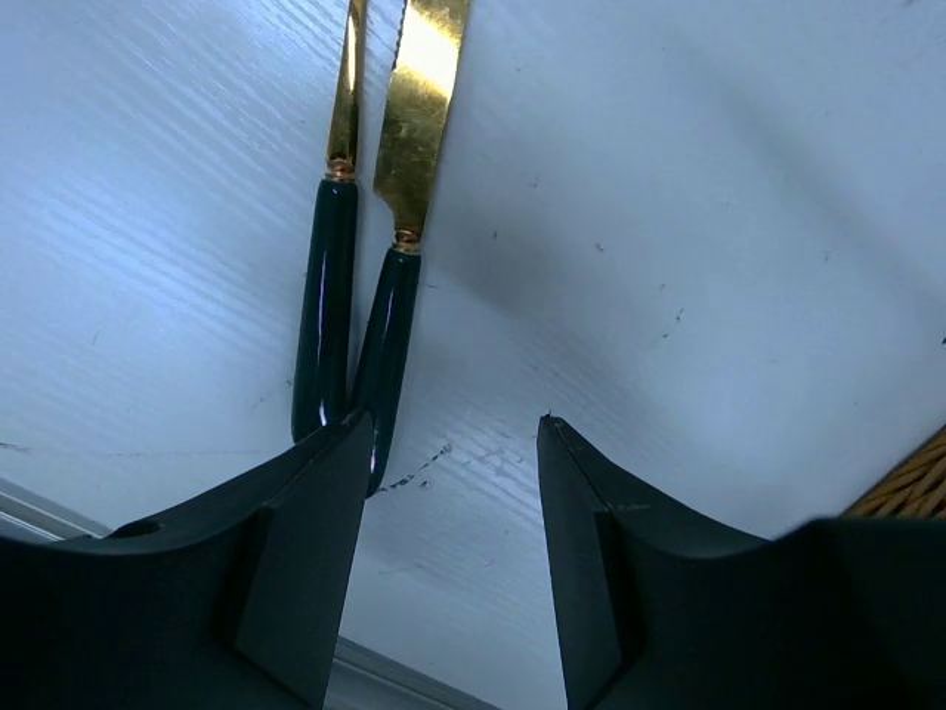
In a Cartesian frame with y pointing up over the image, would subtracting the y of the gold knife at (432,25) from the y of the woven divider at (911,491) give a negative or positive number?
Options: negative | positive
negative
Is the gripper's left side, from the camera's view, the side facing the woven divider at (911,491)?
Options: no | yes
no
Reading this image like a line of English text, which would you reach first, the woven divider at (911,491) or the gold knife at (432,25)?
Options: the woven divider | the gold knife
the gold knife
